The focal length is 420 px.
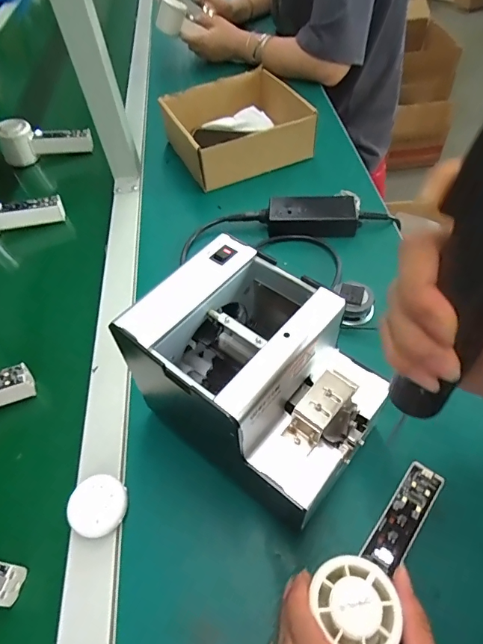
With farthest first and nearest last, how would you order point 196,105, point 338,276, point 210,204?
point 196,105, point 210,204, point 338,276

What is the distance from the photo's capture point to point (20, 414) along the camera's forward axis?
19.32 inches

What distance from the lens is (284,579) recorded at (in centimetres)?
32.9

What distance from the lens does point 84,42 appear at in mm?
539

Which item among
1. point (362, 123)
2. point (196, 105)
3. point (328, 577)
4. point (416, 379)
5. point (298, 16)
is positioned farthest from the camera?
point (362, 123)

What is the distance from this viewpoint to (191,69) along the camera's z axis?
1012mm

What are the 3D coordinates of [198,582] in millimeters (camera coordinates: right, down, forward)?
(-34, 207, 333)

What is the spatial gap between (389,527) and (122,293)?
394mm

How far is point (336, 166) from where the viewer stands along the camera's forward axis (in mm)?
681

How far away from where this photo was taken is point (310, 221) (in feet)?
1.81

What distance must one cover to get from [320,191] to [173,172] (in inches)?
9.59

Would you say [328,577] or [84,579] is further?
[84,579]

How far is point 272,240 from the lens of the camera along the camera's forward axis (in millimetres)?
575

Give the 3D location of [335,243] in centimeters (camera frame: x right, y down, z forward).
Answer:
(12.5, -10.4, 55.7)

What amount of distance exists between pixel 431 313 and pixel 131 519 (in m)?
0.30

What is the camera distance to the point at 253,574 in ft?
1.10

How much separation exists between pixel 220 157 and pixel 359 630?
22.95 inches

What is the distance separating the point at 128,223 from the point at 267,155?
0.24m

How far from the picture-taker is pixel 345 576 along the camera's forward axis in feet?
0.90

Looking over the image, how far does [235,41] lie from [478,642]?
105.2cm

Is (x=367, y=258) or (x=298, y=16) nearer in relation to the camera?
(x=367, y=258)

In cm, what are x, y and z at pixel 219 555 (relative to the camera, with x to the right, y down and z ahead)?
(-1.8, 19.3, 34.5)

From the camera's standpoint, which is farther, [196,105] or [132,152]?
[196,105]
